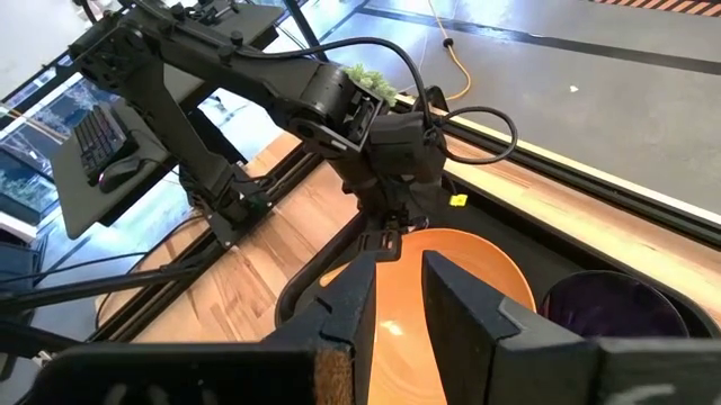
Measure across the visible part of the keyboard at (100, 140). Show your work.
Actual span: about 14.3 cm
Opposite edges: (80, 158), (119, 124)
Span in the image = sqrt((119 - 80)^2 + (158 - 124)^2) = 52 px
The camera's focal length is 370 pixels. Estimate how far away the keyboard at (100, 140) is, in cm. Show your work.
Distance from the camera = focal length * actual span / span in the image = 370 * 14.3 / 52 = 101.8 cm
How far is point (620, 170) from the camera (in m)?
1.397
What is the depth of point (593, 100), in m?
1.637
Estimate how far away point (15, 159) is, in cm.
267.0
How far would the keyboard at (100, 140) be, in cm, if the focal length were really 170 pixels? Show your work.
Distance from the camera = focal length * actual span / span in the image = 170 * 14.3 / 52 = 46.8 cm
